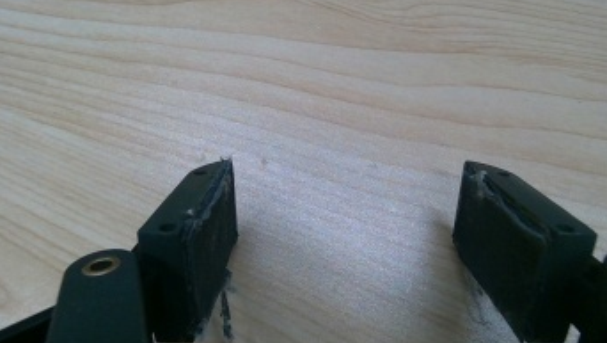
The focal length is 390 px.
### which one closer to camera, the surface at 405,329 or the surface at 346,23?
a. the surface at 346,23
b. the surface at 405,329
b

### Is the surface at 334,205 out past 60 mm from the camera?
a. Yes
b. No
a

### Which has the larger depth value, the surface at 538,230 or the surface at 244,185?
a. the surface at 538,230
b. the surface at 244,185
b

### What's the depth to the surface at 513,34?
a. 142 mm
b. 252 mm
a

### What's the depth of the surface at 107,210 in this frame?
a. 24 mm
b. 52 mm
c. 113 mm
c

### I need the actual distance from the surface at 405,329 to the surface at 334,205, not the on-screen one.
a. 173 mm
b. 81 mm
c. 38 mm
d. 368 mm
c

